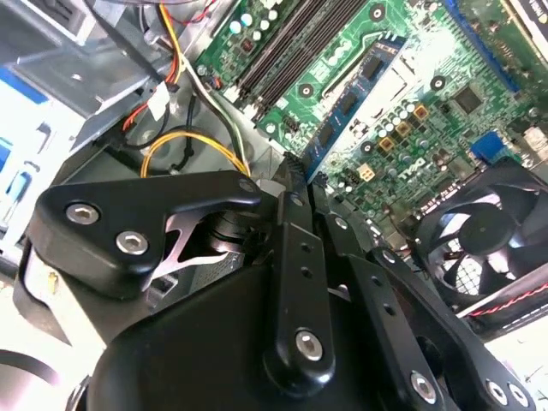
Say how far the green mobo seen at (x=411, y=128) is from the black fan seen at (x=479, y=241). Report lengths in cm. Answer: 11.2 centimetres
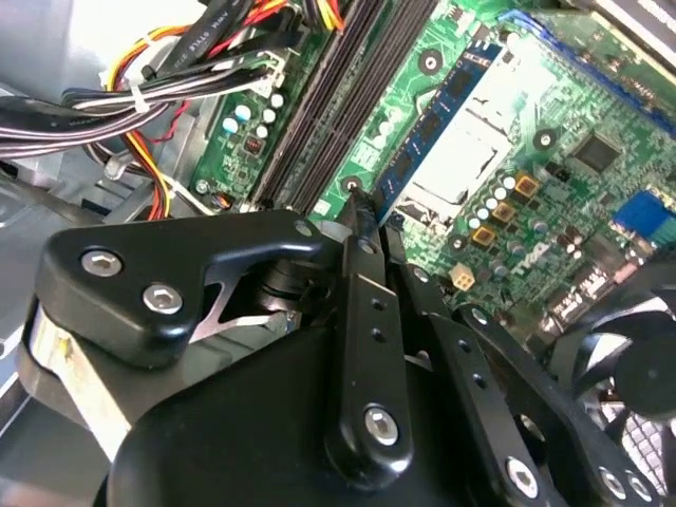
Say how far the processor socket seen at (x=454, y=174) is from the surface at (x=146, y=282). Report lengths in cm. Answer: 18.7 centimetres
